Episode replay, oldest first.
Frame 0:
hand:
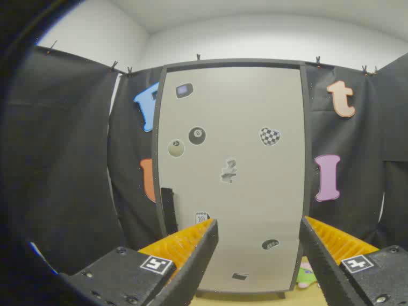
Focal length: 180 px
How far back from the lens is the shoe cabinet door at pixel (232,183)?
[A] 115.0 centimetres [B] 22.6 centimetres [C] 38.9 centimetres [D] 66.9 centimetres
[C]
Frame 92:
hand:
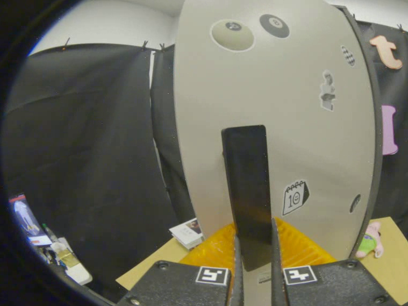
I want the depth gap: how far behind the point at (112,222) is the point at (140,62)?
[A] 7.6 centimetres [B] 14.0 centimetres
[B]
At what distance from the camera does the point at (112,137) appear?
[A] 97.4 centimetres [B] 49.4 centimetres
[A]
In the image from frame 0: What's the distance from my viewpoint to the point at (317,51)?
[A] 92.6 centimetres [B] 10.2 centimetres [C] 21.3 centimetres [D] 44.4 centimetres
[A]
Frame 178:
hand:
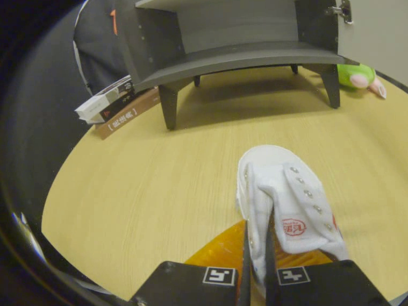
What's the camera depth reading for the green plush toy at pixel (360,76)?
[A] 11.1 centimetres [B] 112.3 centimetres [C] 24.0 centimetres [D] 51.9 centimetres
[C]
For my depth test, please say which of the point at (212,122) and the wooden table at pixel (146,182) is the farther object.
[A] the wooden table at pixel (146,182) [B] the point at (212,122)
[B]
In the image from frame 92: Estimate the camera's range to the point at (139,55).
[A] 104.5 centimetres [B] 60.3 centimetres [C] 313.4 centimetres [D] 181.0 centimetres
[A]
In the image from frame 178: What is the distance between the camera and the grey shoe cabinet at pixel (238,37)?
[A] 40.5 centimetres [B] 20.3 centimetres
[A]
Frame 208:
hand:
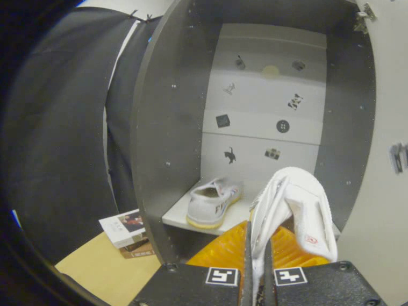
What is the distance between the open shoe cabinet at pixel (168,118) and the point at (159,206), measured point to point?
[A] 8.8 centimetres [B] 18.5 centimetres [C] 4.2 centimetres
[B]
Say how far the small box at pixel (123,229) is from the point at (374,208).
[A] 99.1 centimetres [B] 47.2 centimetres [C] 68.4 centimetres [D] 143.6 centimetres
[C]
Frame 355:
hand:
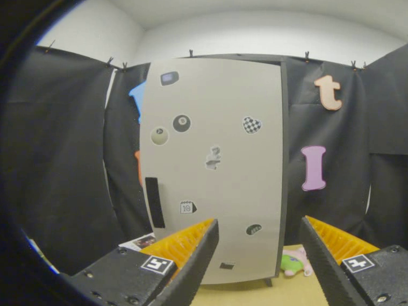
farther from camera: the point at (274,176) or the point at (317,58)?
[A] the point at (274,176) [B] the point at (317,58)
[B]
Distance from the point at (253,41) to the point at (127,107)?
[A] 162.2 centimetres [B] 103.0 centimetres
[B]
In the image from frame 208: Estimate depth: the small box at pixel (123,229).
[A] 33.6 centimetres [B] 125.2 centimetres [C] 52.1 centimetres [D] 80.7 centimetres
[C]
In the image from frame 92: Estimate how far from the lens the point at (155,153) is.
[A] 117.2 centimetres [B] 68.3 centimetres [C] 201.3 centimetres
[A]
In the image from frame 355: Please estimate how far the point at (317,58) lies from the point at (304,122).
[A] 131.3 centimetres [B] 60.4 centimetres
[B]
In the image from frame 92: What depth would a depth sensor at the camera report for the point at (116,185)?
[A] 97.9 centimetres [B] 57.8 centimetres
[A]
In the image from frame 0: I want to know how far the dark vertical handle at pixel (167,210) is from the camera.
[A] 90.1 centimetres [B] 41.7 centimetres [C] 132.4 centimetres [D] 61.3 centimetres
[B]
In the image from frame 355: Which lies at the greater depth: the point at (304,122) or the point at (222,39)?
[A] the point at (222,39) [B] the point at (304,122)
[A]
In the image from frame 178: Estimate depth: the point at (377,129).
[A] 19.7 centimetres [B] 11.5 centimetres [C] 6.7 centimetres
[A]
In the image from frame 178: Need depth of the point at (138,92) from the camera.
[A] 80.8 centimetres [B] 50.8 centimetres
[B]
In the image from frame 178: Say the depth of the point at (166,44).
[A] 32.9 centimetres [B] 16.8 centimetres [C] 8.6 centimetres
[A]
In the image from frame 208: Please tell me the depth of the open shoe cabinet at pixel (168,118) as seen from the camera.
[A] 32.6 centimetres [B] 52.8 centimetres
[A]
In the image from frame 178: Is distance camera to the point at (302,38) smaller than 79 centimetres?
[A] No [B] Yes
[B]
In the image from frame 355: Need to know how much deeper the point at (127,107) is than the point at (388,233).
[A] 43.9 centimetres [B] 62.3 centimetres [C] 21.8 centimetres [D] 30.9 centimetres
[B]
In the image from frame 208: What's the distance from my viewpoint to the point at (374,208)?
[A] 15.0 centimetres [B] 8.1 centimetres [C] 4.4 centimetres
[A]
